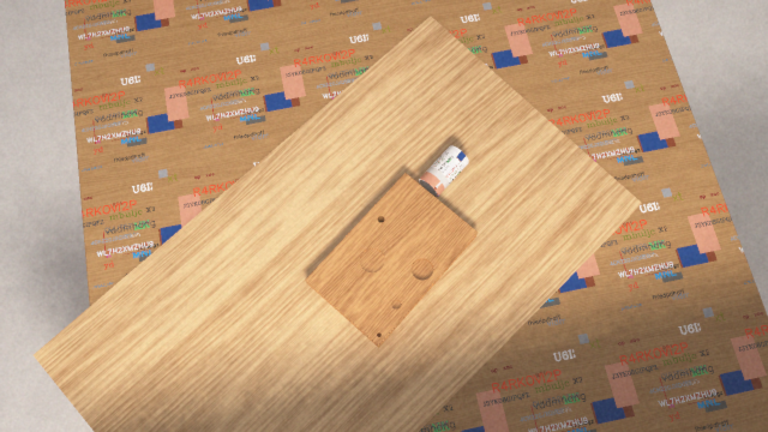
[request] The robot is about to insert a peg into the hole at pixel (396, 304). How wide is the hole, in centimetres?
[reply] 1 centimetre
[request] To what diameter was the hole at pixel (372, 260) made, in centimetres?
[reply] 3 centimetres
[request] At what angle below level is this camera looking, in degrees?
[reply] 73°
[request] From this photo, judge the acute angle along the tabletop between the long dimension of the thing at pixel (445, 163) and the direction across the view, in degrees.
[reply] 48°
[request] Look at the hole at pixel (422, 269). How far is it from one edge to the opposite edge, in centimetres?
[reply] 3 centimetres
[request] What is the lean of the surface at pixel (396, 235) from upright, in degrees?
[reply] 90°
